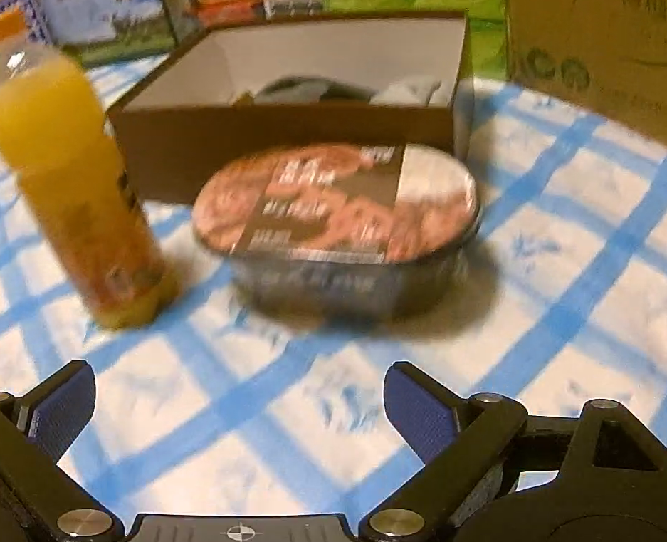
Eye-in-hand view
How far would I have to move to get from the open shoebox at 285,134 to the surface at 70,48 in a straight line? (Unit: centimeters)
around 78.3 cm
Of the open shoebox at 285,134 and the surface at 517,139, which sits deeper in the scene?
the surface at 517,139
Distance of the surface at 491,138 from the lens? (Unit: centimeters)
around 54.5 cm
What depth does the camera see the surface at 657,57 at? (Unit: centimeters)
around 43.8 cm
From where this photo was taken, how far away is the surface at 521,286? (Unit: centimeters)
around 39.8 cm
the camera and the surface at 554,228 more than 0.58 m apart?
no
